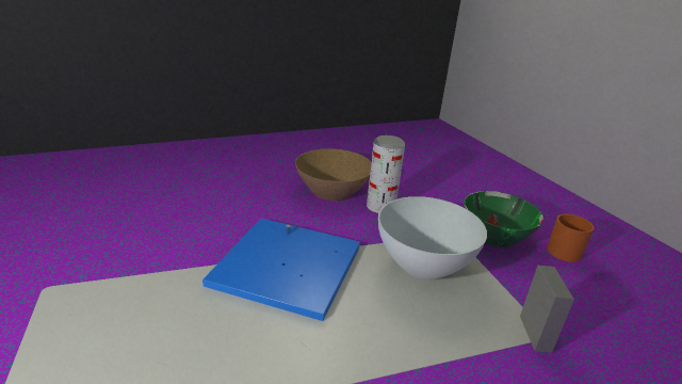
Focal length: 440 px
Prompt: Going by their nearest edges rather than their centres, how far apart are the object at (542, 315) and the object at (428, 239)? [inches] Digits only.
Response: 3

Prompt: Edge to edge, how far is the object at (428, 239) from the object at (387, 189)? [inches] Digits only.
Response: 3

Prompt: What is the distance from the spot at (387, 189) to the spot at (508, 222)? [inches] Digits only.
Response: 9

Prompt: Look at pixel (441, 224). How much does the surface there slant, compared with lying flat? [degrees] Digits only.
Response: 61

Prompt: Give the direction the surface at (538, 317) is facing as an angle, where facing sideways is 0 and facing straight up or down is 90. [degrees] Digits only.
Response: 0

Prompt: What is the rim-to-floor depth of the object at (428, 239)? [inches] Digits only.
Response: 3

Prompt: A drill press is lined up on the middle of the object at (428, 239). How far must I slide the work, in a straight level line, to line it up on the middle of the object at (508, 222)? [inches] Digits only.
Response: 7

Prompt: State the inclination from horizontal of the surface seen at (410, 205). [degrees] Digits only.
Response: 77

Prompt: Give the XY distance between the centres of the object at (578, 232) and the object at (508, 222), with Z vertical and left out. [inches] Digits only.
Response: 4

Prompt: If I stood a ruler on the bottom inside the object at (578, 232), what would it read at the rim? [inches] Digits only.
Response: 2

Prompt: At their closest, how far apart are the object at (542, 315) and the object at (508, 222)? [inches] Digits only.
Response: 5

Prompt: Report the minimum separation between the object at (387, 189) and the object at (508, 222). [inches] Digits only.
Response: 4

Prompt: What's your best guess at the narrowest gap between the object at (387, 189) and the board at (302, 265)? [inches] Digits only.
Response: 4

